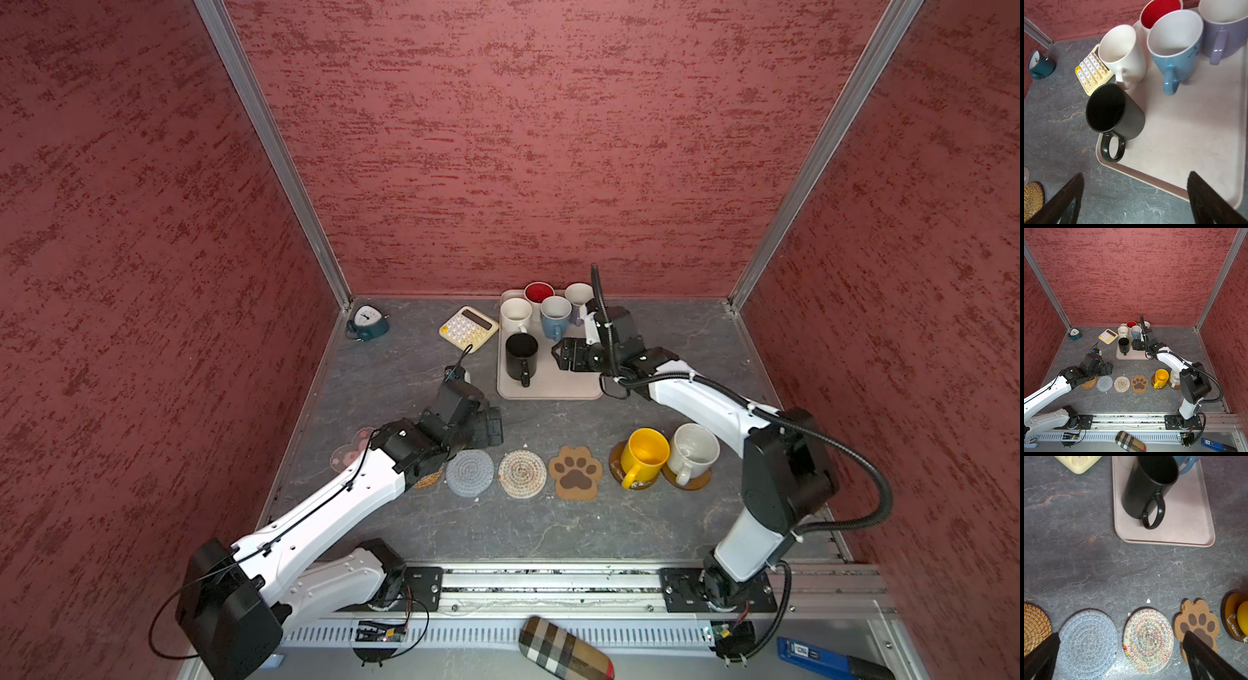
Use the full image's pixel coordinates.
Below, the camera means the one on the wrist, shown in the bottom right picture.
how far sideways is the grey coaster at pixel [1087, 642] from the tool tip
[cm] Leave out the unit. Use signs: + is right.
-5.7
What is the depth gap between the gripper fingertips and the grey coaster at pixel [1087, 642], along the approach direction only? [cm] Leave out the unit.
7.9
